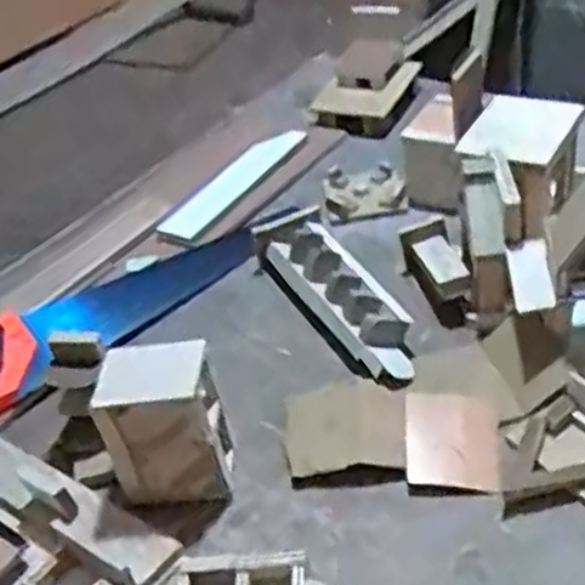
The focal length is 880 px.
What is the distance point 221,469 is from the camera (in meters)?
0.858

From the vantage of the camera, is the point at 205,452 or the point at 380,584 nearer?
the point at 380,584

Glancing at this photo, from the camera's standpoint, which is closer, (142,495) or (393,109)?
(142,495)

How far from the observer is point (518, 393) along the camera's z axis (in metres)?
0.917

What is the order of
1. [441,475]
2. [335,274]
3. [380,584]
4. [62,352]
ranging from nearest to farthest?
[380,584] → [441,475] → [62,352] → [335,274]

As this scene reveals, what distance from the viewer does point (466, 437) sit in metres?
0.859

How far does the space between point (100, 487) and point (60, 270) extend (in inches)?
14.46

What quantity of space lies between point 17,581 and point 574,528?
1.669 feet

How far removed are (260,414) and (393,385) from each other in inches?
5.81

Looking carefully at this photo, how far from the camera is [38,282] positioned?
1184 mm

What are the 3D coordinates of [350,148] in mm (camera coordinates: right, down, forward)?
(87, -212, 1344)

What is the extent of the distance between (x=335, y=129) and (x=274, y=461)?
0.650 meters

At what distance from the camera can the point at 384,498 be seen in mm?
829

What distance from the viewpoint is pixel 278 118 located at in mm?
1513

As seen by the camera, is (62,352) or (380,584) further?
(62,352)

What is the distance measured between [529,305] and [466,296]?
0.129 m

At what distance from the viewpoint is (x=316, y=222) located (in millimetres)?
1143

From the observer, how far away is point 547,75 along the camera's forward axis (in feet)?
6.424

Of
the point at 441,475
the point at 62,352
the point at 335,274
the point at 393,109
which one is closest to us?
the point at 441,475

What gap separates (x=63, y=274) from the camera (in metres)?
1.185

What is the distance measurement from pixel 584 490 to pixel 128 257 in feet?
2.210

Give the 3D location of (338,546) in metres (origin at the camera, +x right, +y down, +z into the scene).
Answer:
(0.041, 0.233, 0.791)

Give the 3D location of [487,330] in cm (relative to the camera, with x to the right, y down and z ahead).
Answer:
(22.2, 4.3, 99.5)
